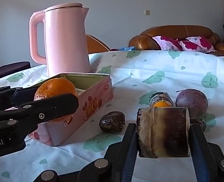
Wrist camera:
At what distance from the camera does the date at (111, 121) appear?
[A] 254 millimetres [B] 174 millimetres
A
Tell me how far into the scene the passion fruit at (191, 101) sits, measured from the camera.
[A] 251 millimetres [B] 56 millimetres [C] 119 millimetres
A
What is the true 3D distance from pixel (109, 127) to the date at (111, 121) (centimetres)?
0.9 centimetres.
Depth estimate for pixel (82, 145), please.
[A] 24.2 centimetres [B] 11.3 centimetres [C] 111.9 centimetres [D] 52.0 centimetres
A
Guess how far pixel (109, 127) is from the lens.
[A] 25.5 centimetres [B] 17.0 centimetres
A
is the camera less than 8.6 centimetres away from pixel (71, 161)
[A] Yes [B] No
B
